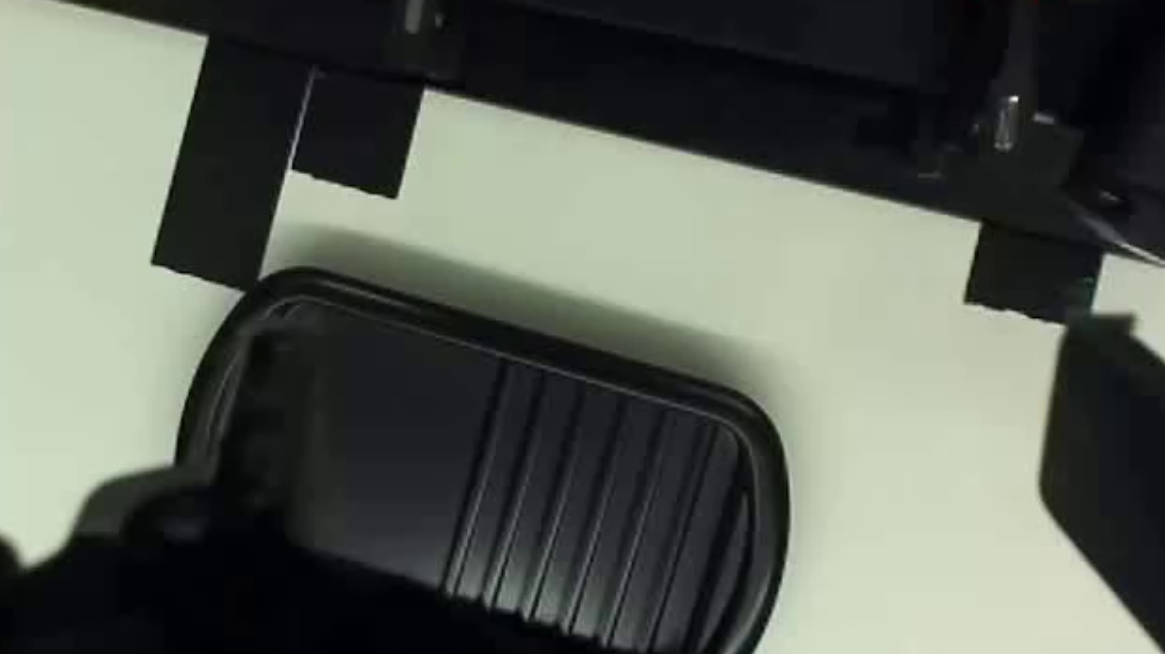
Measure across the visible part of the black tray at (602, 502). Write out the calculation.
Physical size ≈ 26.0 cm
Opposite edges: (203, 354), (782, 560)
Apparent size = √((782 - 203)² + (560 - 354)²) = 615 px
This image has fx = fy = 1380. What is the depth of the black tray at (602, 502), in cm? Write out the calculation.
Distance from the camera = focal length · physical size / apparent size = 1380 · 26.0 / 615 = 58.3 cm
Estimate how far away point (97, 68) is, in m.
0.63
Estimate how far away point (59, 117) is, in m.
0.64
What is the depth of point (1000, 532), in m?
0.58
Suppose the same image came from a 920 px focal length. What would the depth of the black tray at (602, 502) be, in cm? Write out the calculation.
Distance from the camera = focal length · physical size / apparent size = 920 · 26.0 / 615 = 38.9 cm
